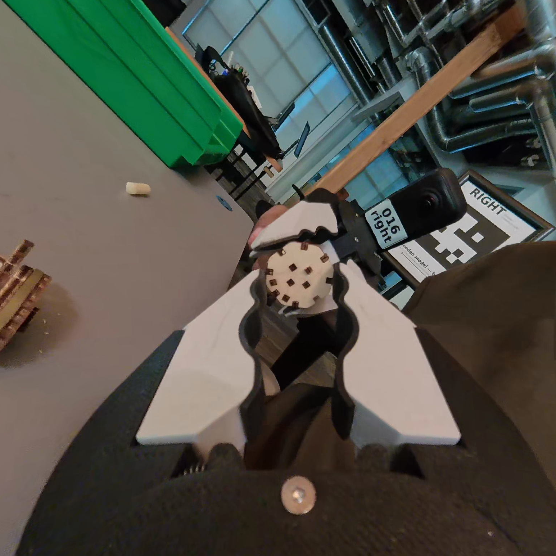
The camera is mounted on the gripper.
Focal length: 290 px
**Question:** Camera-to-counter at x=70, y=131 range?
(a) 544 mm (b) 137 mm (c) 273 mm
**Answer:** c

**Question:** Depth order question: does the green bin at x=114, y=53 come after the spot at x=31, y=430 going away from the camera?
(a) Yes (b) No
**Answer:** a

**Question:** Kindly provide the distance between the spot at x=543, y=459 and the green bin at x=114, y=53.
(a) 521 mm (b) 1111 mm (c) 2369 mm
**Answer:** a

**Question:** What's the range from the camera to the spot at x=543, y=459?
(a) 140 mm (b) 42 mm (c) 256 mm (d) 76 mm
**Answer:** a

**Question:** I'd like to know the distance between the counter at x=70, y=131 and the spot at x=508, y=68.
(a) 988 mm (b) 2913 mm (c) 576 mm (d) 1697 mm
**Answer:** b

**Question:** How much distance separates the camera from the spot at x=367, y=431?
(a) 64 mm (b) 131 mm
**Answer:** a

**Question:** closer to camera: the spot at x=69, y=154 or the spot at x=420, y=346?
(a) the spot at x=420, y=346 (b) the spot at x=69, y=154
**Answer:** a

